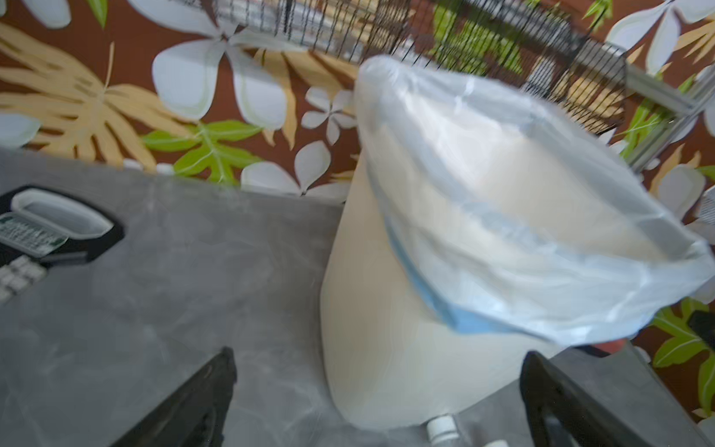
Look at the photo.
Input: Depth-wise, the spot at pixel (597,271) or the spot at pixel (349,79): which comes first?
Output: spot at pixel (597,271)
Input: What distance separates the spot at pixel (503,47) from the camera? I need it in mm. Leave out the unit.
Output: 448
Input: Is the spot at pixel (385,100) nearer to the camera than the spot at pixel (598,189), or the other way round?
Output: spot at pixel (385,100)
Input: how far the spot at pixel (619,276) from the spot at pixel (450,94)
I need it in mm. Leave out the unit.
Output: 231
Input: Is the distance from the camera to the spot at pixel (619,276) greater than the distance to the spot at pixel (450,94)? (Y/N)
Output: N.
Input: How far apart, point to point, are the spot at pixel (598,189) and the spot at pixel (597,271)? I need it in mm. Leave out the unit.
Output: 197
